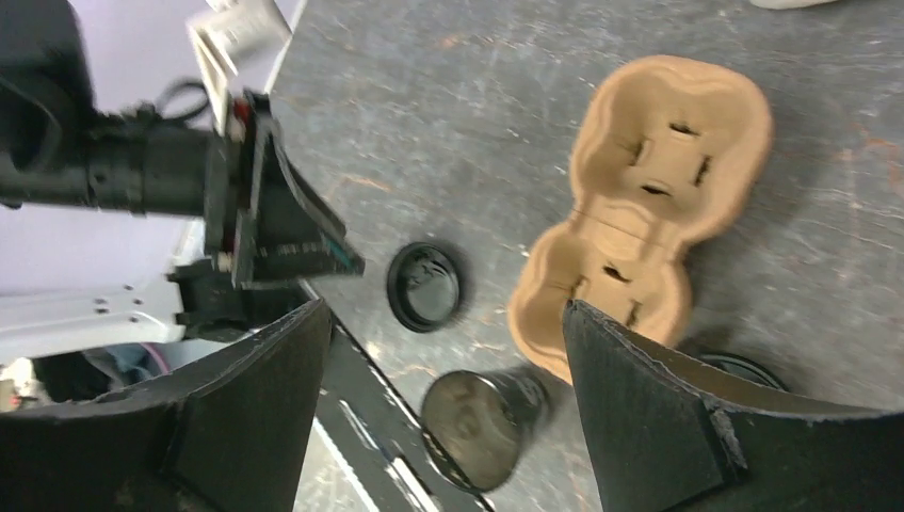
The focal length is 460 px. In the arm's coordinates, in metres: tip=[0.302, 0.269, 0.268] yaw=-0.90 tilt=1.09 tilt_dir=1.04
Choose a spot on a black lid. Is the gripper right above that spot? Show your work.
Black lid: at (422, 280)
Going straight down, the gripper lands at: (623, 300)
Gap right in the picture ≈ -0.211 m
Gap up in the picture ≈ 0.021 m
Picture right, in the arm's axes = (cos(yaw), sin(yaw)) = (cos(-0.90), sin(-0.90)) = (0.622, -0.783)
Picture up, in the arm's axes = (-sin(yaw), cos(yaw)) = (0.783, 0.622)
Move = gap right × picture right + gap up × picture up = -0.211 × (0.622, -0.783) + 0.021 × (0.783, 0.622) = (-0.115, 0.178) m
Goal = tip + move = (0.302, 0.269) + (-0.115, 0.178) = (0.187, 0.447) m
Length of the move = √((-0.115)² + 0.178²) = 0.212 m
Lined up (within 0.02 m)? 0.212 ≥ 0.02, so no
